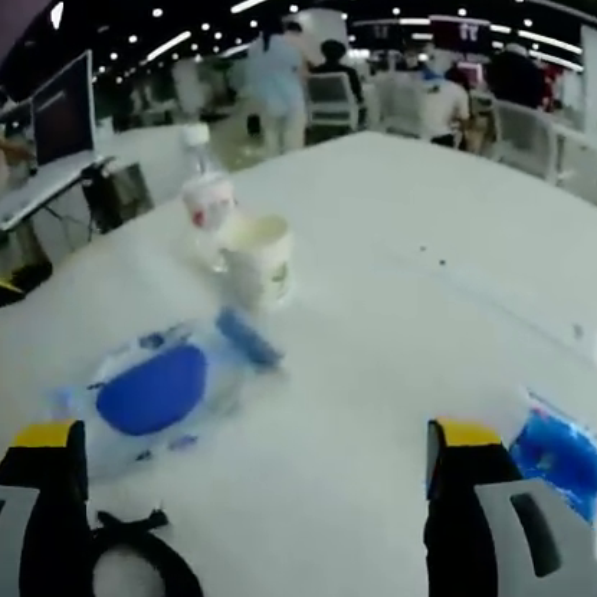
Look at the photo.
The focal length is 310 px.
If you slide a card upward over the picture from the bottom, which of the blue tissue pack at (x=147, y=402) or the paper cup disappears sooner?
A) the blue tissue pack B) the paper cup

A

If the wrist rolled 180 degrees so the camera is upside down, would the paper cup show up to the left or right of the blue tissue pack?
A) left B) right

A

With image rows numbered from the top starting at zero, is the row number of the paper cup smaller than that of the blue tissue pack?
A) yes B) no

A

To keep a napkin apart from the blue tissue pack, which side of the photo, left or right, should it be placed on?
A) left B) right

B

